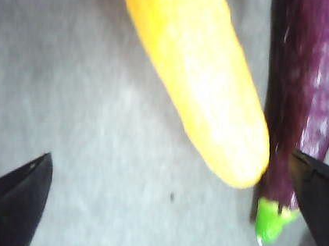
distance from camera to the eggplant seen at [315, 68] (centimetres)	19.2
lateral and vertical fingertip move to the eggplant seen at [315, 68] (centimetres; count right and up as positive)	7.7, 1.6
